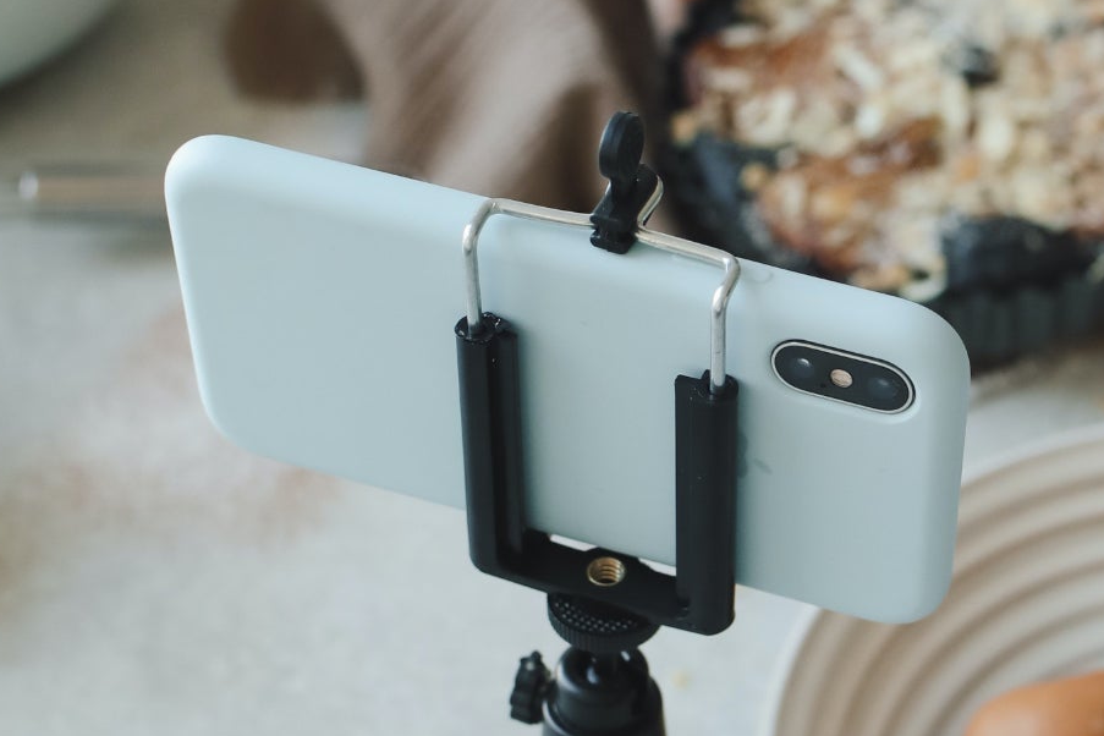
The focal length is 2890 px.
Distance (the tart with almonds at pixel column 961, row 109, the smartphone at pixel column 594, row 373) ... 34.4 centimeters.
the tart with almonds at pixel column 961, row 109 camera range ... 81.4 centimeters.
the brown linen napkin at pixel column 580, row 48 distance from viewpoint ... 87.0 centimeters.
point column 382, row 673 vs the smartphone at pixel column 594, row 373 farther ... Point column 382, row 673.
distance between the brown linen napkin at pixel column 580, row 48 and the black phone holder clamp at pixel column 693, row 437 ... 40.7 centimeters.
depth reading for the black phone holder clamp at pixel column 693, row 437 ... 48.6 centimeters.
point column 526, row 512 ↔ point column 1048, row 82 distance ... 35.5 centimeters.
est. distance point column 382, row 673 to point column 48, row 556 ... 10.2 centimeters.
